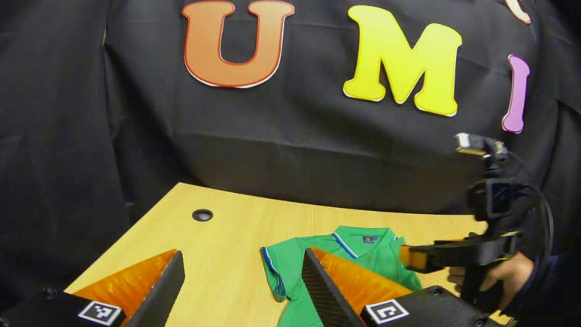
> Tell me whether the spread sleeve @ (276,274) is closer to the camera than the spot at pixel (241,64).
yes
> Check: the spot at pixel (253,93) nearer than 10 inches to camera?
no
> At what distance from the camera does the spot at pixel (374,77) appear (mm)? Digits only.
563
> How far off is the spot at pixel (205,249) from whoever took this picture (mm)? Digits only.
449
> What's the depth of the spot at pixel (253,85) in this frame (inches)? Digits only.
23.6
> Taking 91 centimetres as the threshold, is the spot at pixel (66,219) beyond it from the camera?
no
